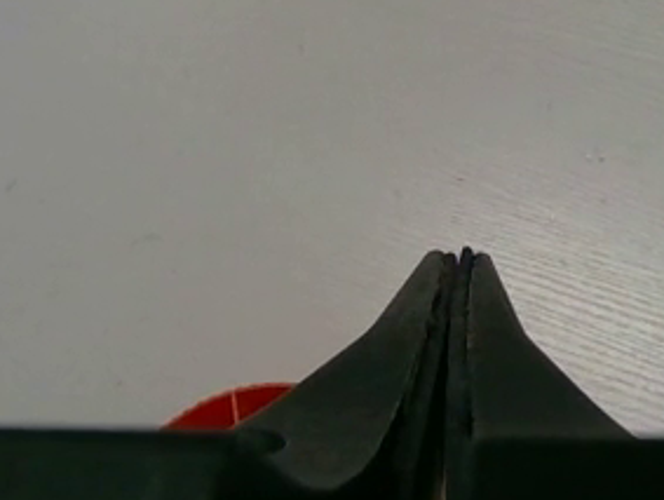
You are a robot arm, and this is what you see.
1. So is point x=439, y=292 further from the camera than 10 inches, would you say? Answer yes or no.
no
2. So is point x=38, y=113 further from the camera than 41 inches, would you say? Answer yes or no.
no
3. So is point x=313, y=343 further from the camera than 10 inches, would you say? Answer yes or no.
yes
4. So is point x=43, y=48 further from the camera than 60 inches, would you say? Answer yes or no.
no
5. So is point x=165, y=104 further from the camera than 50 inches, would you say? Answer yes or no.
no
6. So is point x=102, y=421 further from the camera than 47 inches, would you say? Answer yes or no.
no
